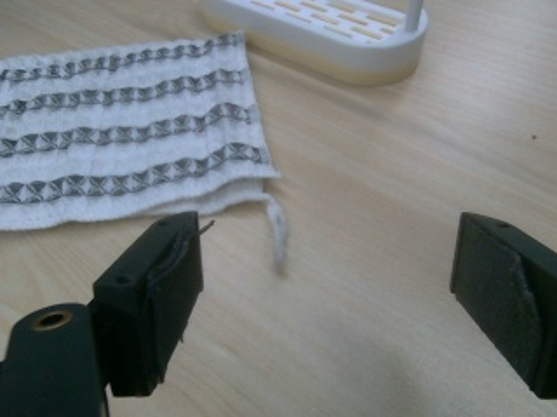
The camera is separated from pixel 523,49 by 0.231 m.
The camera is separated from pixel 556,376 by 0.066 m.
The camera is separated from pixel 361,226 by 0.165 m.
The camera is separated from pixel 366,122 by 0.203 m.
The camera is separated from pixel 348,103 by 0.213 m.
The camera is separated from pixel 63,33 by 0.284 m.
